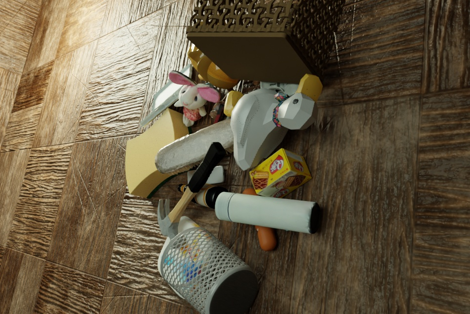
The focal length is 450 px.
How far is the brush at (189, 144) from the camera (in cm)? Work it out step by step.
Opposite edges: (155, 164), (232, 133)
Actual span parallel to the image plane ≈ 22.3 cm
Apparent span = sqrt((232 - 155)^2 + (164 - 133)^2) = 83 px
Depth = focal length * actual span / apparent span = 450 * 22.3 / 83 = 120.9 cm
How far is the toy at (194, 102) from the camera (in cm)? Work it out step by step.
Opposite edges: (186, 76), (187, 127)
Actual span parallel to the image plane ≈ 14.4 cm
Apparent span = sqrt((187 - 186)^2 + (127 - 76)^2) = 51 px
Depth = focal length * actual span / apparent span = 450 * 14.4 / 51 = 127.1 cm
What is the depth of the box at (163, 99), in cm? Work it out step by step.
Opposite edges: (192, 70), (139, 124)
Actual span parallel to the image plane ≈ 24.1 cm
Apparent span = sqrt((192 - 139)^2 + (124 - 70)^2) = 76 px
Depth = focal length * actual span / apparent span = 450 * 24.1 / 76 = 142.7 cm
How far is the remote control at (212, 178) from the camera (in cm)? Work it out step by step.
Opposite edges: (187, 179), (224, 173)
Actual span parallel to the image plane ≈ 10.5 cm
Apparent span = sqrt((224 - 187)^2 + (179 - 173)^2) = 37 px
Depth = focal length * actual span / apparent span = 450 * 10.5 / 37 = 127.7 cm
